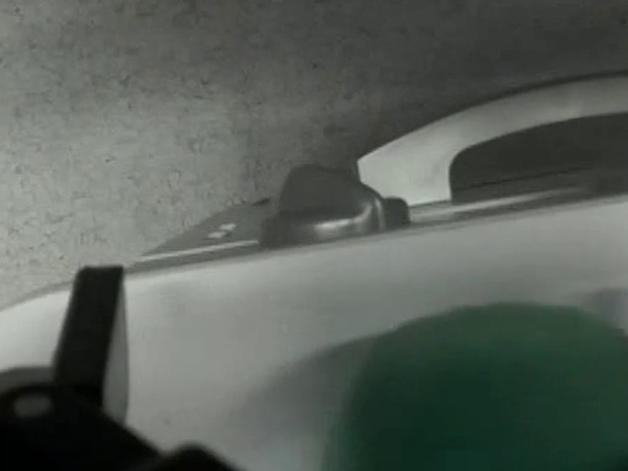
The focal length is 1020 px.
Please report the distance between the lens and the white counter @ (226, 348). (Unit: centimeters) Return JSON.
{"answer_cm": 19.3}
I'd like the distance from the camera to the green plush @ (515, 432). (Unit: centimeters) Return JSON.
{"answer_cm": 14.7}
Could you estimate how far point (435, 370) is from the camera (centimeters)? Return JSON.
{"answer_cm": 16.3}
